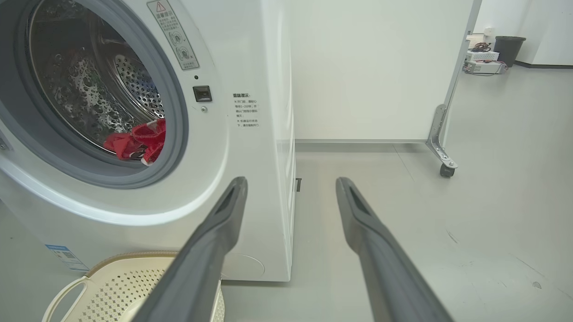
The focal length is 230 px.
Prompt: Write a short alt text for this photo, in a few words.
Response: Gripper facing an open washing machine

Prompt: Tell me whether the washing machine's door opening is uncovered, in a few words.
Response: Yes, it's uncovered.

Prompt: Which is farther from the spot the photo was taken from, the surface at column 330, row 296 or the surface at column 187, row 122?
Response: the surface at column 330, row 296

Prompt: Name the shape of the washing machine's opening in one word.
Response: Round

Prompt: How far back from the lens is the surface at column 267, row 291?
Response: about 50.2 centimeters

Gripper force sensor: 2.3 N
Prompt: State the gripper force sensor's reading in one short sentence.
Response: The gripper force sensor reads 2.3 N.

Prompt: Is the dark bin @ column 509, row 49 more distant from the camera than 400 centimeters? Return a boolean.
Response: false

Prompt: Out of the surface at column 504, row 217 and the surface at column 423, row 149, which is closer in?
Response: the surface at column 504, row 217

